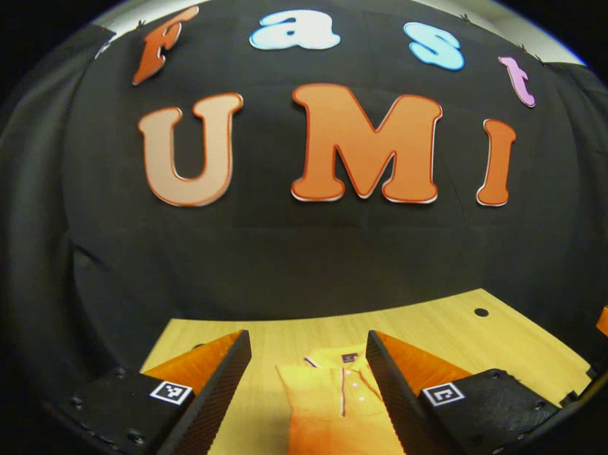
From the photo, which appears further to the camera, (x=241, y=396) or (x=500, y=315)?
(x=500, y=315)

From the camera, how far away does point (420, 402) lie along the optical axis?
0.190ft

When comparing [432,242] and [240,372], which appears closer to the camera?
[240,372]

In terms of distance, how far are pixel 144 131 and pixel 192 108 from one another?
149 mm

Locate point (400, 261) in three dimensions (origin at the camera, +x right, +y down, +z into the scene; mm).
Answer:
(275, 107, 619)

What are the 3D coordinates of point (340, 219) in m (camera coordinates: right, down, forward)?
(0.089, -0.023, 0.564)

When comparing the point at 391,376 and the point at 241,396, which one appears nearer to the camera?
the point at 391,376

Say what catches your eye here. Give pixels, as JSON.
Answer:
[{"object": "wooden table", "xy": [500, 343]}, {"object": "orange polo shirt", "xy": [339, 423]}]

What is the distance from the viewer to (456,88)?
1.550 ft

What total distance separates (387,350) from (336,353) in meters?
0.450

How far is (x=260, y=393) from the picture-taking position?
1.126ft

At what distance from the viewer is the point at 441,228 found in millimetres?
599

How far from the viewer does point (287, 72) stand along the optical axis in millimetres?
450

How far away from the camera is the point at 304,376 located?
39.3 cm

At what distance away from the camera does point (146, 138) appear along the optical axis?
461 millimetres

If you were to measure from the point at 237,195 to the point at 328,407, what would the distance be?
53.7cm

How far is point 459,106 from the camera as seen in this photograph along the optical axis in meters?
0.490

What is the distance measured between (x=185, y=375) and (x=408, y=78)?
746 millimetres
